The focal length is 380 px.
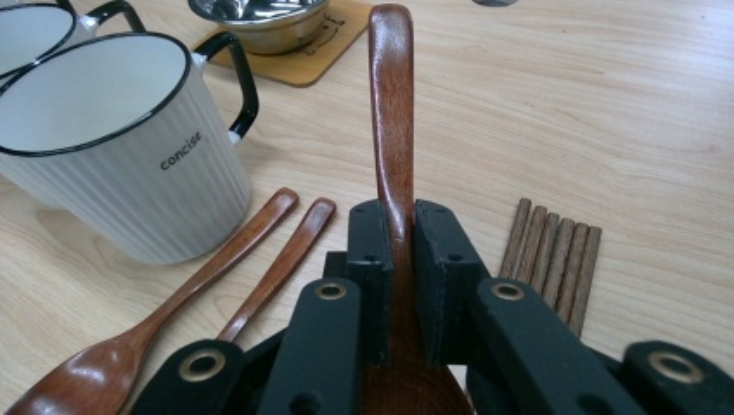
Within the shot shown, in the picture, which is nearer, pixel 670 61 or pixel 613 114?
pixel 613 114

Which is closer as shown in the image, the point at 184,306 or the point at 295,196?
the point at 184,306

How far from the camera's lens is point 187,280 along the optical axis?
0.661ft

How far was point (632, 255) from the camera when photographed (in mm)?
203

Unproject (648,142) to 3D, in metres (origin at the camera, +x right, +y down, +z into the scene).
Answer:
(0.189, -0.044, 0.248)

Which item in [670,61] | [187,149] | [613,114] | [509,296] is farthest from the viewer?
[670,61]

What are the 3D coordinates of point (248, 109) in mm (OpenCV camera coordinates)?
(-78, -66, 249)

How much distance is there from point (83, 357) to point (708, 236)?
12.91 inches

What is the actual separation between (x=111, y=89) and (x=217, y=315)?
0.14 meters

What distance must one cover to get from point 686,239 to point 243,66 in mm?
273

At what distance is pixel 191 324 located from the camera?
0.20 metres

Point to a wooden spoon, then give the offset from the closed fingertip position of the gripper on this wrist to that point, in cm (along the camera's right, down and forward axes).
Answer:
(390, 111), offset (-0.2, -3.5, -0.7)

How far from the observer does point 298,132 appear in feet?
0.92

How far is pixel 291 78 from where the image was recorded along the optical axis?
0.31 meters

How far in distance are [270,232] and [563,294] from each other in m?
0.16

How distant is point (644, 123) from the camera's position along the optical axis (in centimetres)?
25.8

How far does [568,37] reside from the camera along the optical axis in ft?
1.06

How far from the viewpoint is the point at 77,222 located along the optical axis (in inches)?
9.66
